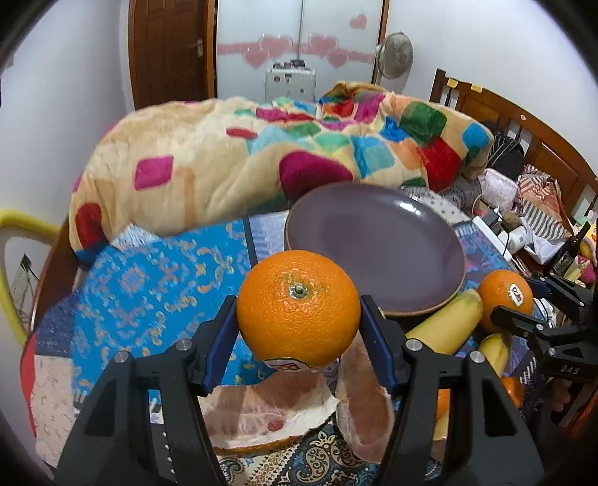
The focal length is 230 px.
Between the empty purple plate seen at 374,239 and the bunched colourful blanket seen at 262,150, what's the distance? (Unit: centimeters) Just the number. 28.2
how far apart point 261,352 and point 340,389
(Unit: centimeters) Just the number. 6.9
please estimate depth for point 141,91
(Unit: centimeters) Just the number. 157.1
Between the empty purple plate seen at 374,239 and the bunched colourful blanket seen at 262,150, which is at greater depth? bunched colourful blanket
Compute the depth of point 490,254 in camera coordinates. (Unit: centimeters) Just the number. 23.0
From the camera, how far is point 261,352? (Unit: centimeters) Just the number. 8.9
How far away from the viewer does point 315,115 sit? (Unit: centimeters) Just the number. 83.9
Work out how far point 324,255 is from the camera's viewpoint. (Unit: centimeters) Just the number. 21.3
